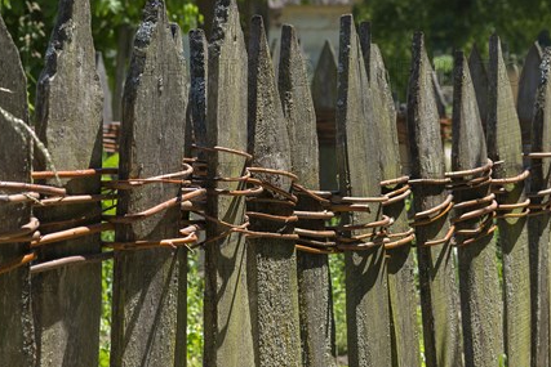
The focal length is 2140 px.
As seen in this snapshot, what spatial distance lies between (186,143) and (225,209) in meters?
2.19

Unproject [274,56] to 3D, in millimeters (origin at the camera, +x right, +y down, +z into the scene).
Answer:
(-10, -998, 16775)

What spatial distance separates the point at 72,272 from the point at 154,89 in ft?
1.48

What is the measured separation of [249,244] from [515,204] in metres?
2.28

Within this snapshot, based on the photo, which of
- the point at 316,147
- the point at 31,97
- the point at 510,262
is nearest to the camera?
the point at 316,147

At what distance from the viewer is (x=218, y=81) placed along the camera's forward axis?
186 inches

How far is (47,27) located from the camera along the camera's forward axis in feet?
61.9

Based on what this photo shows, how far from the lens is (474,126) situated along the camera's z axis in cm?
673

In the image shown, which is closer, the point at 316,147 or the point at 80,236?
the point at 80,236

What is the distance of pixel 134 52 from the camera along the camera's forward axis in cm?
422

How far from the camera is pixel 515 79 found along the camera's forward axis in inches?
751

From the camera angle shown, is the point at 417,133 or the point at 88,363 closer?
the point at 88,363

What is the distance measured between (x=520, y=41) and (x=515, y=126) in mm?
32823

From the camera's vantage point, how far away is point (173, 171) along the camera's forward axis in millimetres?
4417

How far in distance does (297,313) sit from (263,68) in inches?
25.4

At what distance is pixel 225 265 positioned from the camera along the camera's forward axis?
487cm

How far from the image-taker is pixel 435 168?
20.6 ft

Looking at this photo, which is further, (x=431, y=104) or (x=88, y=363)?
(x=431, y=104)

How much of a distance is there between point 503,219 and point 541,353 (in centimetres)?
67

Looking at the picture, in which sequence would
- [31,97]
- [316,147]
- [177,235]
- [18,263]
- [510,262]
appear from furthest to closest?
1. [31,97]
2. [510,262]
3. [316,147]
4. [177,235]
5. [18,263]

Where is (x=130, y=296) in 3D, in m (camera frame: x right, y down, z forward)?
(-0.29, 0.23, 4.32)

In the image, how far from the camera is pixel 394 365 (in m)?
6.01

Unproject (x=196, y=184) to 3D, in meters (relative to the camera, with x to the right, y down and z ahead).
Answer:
(-0.18, 0.00, 4.82)
